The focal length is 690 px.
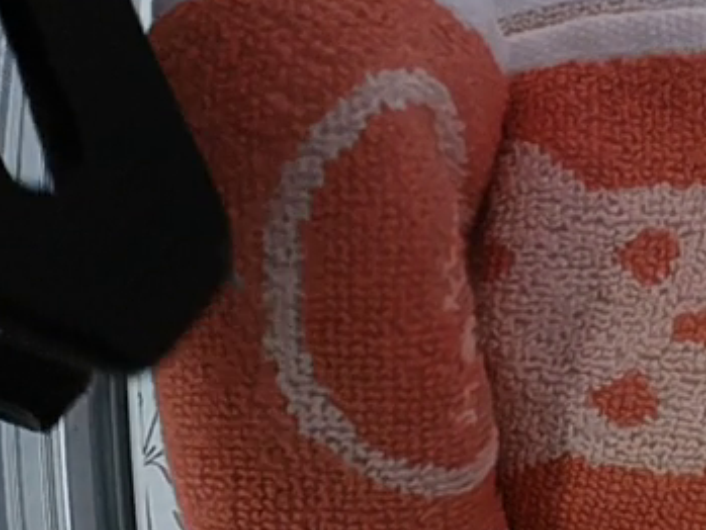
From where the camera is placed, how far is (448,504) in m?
0.075

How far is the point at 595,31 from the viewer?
0.088m

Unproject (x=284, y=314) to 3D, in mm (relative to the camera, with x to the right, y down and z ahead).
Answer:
(-7, 5, 72)

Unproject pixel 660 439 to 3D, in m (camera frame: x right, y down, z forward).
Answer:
(0.038, 0.021, 0.077)

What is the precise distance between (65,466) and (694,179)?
0.654 feet

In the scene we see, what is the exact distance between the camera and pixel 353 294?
0.071m

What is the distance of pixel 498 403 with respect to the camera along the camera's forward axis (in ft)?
0.297

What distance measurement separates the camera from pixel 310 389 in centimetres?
7.2

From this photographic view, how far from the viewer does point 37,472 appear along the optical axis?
21.6cm

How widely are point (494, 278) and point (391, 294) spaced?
26 mm

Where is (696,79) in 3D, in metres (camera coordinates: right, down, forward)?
(0.044, -0.024, 0.079)

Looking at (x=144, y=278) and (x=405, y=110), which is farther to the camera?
(x=405, y=110)

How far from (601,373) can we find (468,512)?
0.95 inches

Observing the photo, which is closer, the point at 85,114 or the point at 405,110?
the point at 85,114

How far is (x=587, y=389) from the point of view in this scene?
0.272 ft

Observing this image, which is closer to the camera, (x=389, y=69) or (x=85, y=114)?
(x=85, y=114)

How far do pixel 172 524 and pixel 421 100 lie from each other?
0.133 m

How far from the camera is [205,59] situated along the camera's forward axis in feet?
0.228

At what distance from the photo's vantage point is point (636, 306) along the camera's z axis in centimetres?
8.1

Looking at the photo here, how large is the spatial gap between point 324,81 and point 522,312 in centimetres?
4.1

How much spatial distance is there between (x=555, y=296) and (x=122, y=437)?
17.5cm
